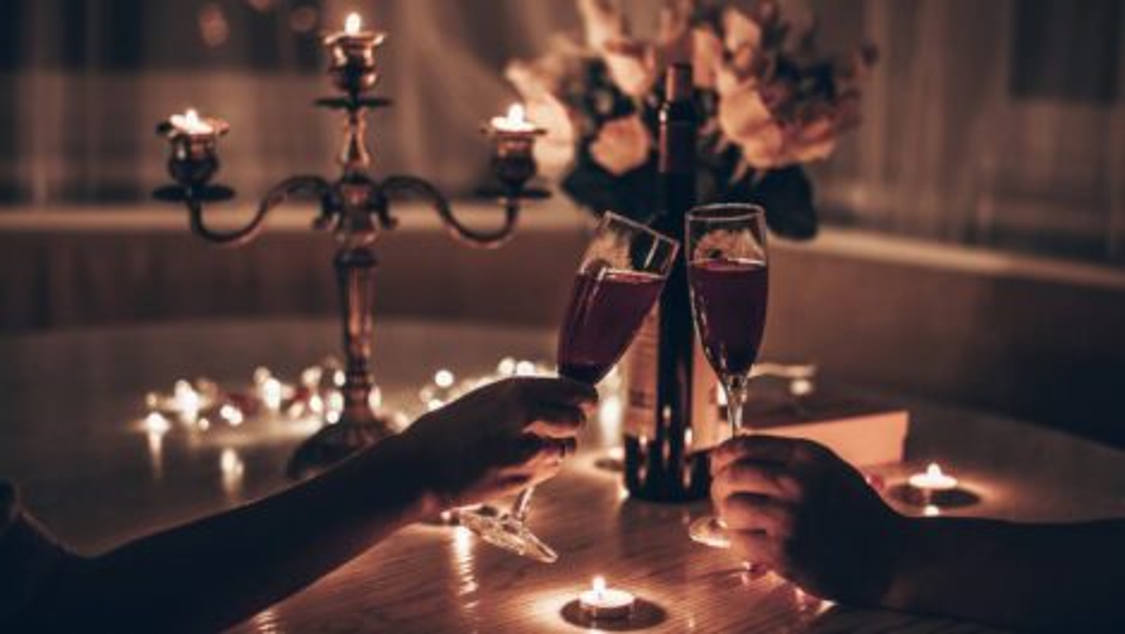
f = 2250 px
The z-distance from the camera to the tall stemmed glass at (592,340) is 1.4m.
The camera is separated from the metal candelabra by 1.7m.
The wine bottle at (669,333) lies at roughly 1.5m from the camera.
